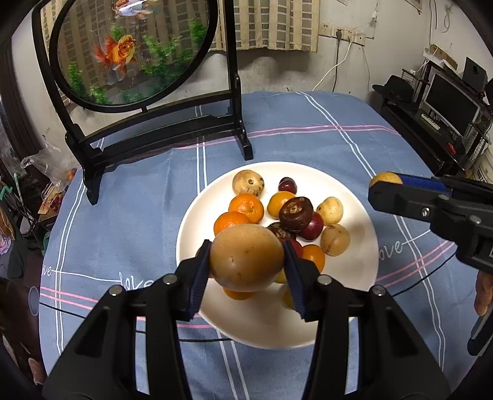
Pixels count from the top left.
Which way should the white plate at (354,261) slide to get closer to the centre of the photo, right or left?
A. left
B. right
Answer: A. left
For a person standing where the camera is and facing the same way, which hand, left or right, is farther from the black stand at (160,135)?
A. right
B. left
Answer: A. right
